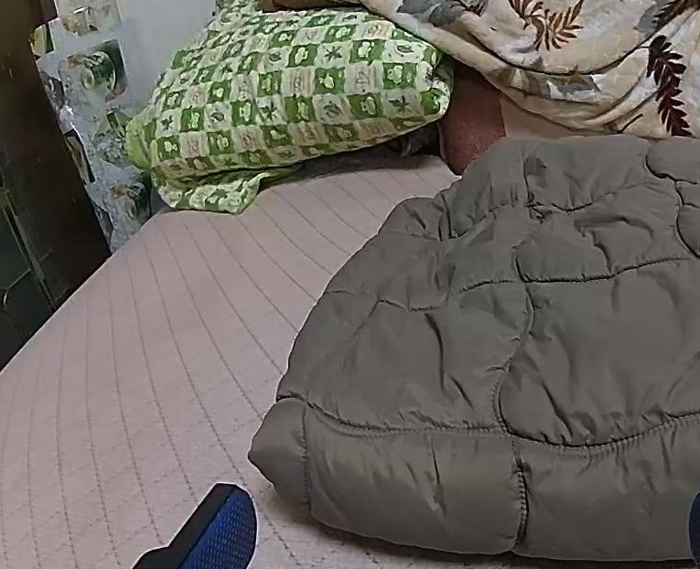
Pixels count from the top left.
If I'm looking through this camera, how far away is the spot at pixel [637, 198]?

Roughly 30.3 centimetres.

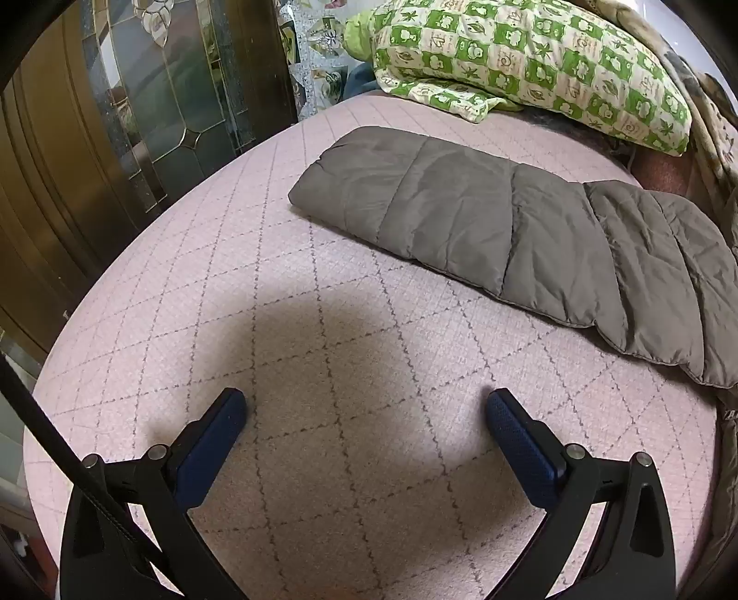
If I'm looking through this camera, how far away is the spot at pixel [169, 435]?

Roughly 9.9 centimetres.

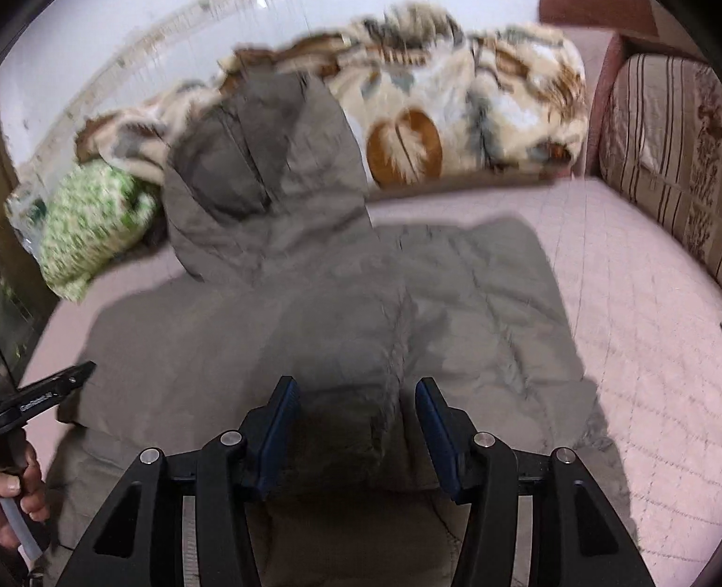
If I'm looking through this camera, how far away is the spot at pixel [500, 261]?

Roughly 18.4 centimetres.

